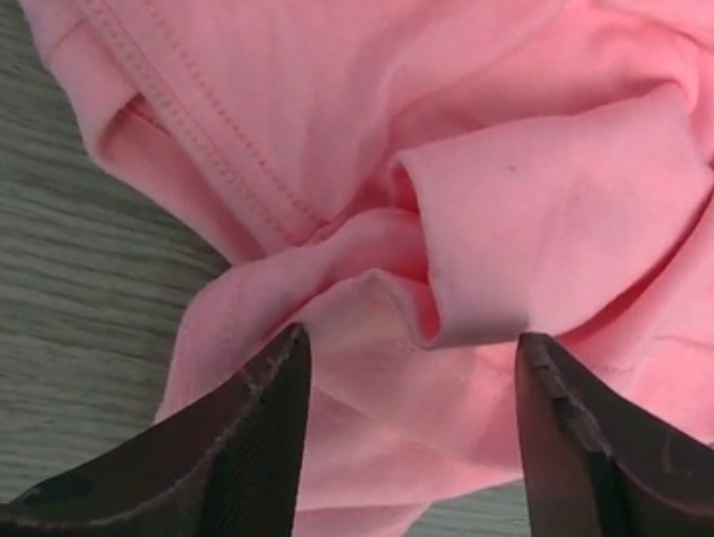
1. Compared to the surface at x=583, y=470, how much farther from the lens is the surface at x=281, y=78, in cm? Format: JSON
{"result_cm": 7.1}
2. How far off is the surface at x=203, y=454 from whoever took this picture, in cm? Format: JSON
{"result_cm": 8.8}
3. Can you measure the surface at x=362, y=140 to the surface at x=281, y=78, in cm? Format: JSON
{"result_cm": 2.1}
